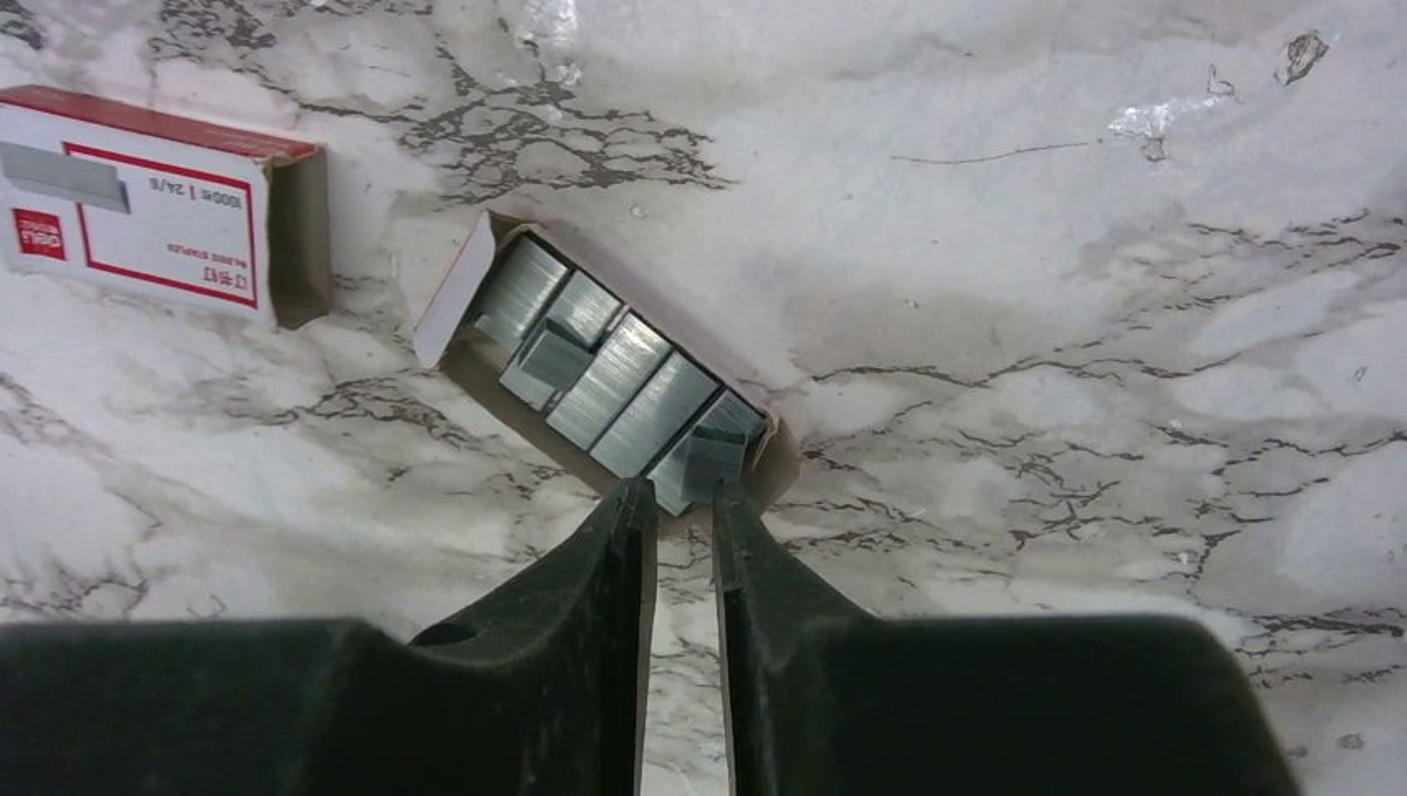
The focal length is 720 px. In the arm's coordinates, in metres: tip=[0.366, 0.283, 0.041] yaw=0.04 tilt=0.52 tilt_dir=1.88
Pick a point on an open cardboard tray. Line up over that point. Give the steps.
Open cardboard tray: pixel (445, 307)
Spot straight below the gripper: (696, 458)
Offset right in the picture ≈ -0.054 m
Offset up in the picture ≈ 0.035 m
Picture right, in the arm's axes = (cos(yaw), sin(yaw)) = (cos(0.04), sin(0.04)) = (0.999, 0.040)
Picture up, in the arm's axes = (-sin(yaw), cos(yaw)) = (-0.040, 0.999)
Move = offset right * picture right + offset up * picture up = -0.054 * (0.999, 0.040) + 0.035 * (-0.040, 0.999) = (-0.055, 0.033) m
Target = tip + move = (0.366, 0.283) + (-0.055, 0.033) = (0.311, 0.316) m
Distance to move = sqrt((-0.055)^2 + 0.033^2) = 0.064 m
Lined up to begin with (within 0.02 m)? 0.064 >= 0.02, so no
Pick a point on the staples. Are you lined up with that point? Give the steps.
Staples: pixel (606, 373)
Spot straight below the gripper: (696, 458)
Offset right in the picture ≈ -0.020 m
Offset up in the picture ≈ 0.020 m
Picture right, in the arm's axes = (cos(yaw), sin(yaw)) = (cos(0.04), sin(0.04)) = (0.999, 0.040)
Picture up, in the arm's axes = (-sin(yaw), cos(yaw)) = (-0.040, 0.999)
Move = offset right * picture right + offset up * picture up = -0.020 * (0.999, 0.040) + 0.020 * (-0.040, 0.999) = (-0.021, 0.019) m
Target = tip + move = (0.366, 0.283) + (-0.021, 0.019) = (0.345, 0.302) m
Distance to move = sqrt((-0.021)^2 + 0.019^2) = 0.028 m
Lined up (within 0.02 m)? 0.028 >= 0.02, so no
